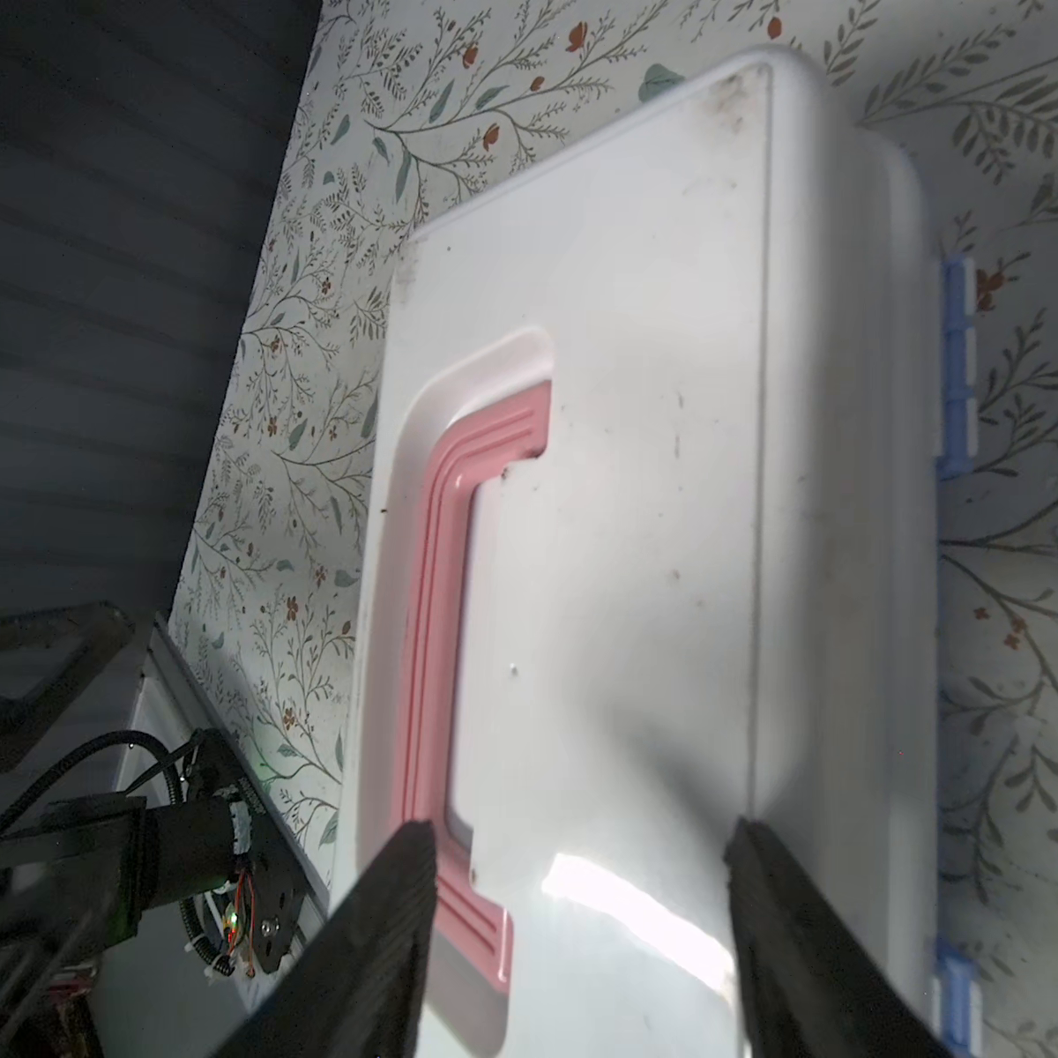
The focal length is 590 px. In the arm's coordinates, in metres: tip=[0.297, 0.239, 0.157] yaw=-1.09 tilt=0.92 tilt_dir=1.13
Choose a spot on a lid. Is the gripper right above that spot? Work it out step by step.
Lid: pixel (639, 459)
Spot straight below the gripper: (641, 828)
Gap right in the image ≈ 0.003 m
Gap up in the image ≈ 0.065 m
Image right, in the arm's axes = (cos(yaw), sin(yaw)) = (cos(-1.09), sin(-1.09)) = (0.462, -0.887)
Image up, in the arm's axes = (-sin(yaw), cos(yaw)) = (0.887, 0.462)
Move = gap right · image right + gap up · image up = 0.003 · (0.462, -0.887) + 0.065 · (0.887, 0.462) = (0.059, 0.027) m
Goal = tip + move = (0.297, 0.239) + (0.059, 0.027) = (0.356, 0.266) m
Length of the move = √(0.059² + 0.027²) = 0.065 m
Lined up (within 0.02 m)? 0.065 ≥ 0.02, so no
